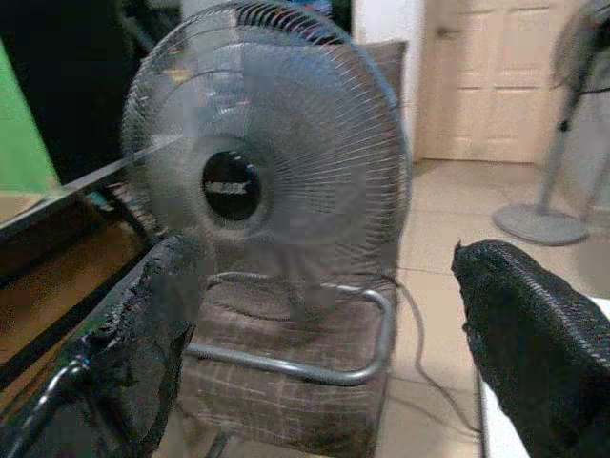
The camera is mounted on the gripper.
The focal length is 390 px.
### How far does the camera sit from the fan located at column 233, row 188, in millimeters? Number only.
472

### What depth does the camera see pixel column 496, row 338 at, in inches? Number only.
3.2

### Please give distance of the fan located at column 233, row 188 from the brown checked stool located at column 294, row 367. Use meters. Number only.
0.278

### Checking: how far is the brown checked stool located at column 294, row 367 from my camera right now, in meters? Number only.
0.562

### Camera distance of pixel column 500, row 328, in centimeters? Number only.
7.9

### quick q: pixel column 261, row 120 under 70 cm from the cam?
yes

